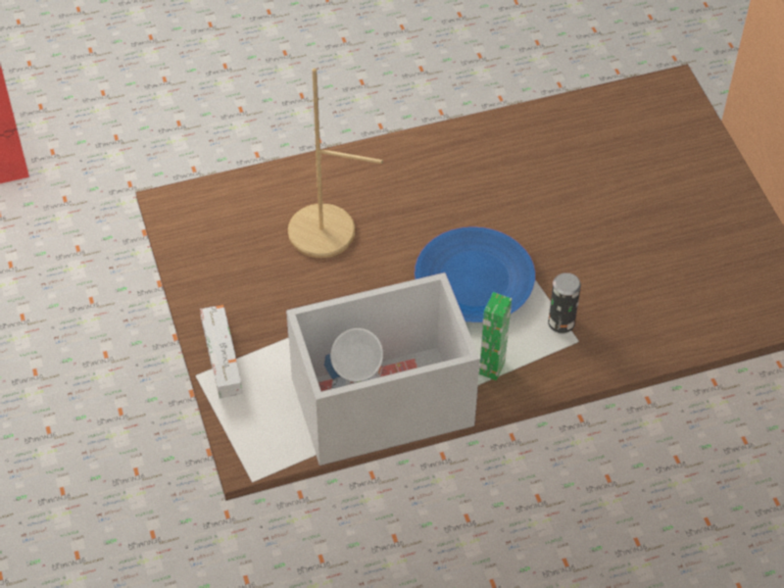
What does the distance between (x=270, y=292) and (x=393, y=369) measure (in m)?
0.32

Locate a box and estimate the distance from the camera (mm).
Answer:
[495, 335], 3073 mm

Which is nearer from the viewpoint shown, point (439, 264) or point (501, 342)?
point (501, 342)

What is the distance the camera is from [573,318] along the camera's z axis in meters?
3.22

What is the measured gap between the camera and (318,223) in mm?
3378

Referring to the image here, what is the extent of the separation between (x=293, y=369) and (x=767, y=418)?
4.827ft

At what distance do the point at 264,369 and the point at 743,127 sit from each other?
1553 mm

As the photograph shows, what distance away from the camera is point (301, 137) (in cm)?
463.0

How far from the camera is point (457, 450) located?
402.4 cm

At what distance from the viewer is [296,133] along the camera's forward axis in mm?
4638

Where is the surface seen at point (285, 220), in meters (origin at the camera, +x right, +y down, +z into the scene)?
(-0.218, -0.152, 3.422)

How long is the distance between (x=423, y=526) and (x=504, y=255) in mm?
837

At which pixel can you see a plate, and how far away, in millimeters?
[478, 268], 3344 millimeters

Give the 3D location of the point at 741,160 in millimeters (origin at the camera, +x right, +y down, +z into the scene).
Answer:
(738, -283, 3527)

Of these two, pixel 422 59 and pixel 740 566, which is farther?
pixel 422 59

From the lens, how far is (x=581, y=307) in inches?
129.63

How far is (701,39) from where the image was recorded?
4.87m

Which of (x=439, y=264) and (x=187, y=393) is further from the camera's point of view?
(x=187, y=393)

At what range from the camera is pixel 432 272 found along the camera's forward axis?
10.924 ft
